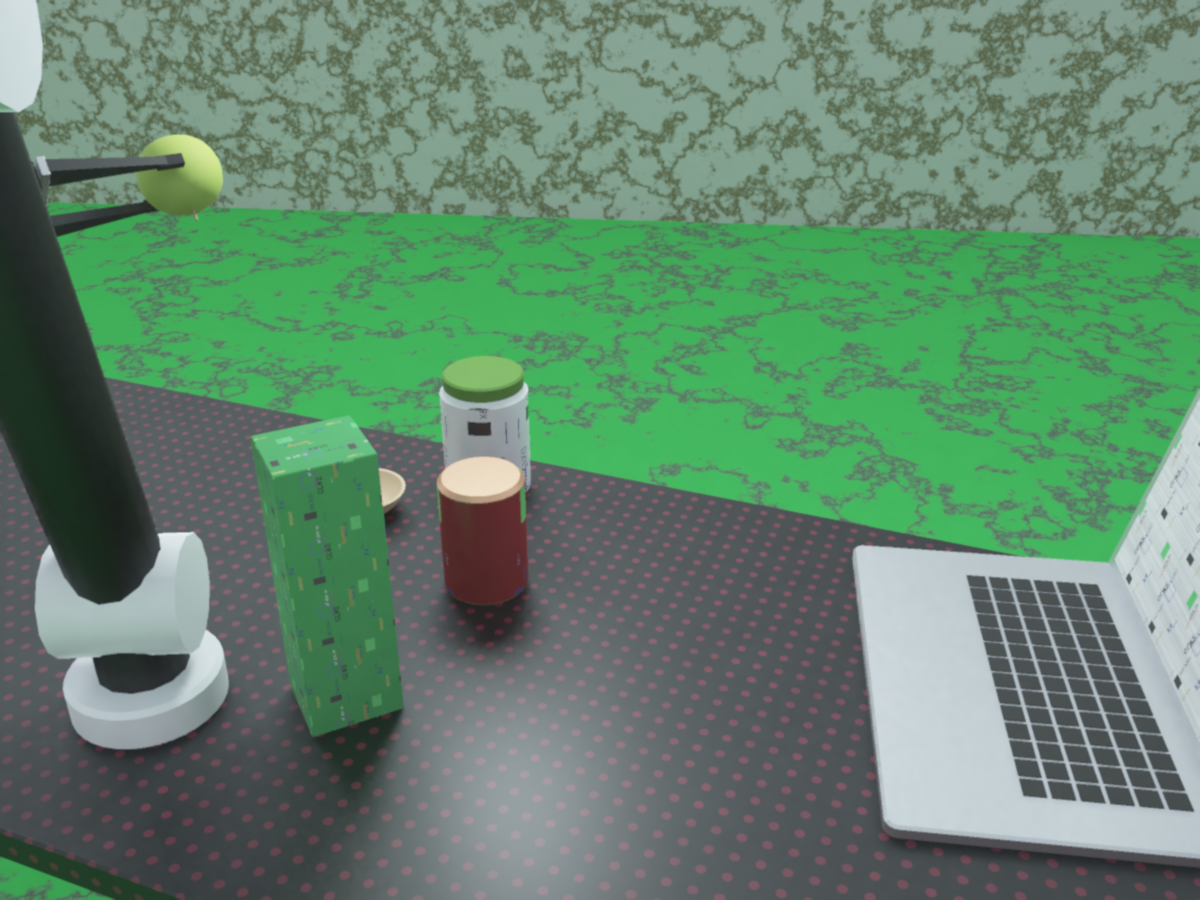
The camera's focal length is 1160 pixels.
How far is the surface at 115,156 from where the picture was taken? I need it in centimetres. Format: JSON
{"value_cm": 427.6}
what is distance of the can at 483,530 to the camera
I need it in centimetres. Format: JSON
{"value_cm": 95.7}
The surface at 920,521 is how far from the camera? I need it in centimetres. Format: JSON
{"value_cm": 240.7}
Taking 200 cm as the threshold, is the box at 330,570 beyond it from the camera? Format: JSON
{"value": false}
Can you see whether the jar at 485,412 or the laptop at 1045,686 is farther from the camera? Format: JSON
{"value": "jar"}
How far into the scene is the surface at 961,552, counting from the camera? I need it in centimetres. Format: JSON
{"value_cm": 107.1}
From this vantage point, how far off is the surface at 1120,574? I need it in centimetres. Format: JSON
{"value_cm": 100.8}
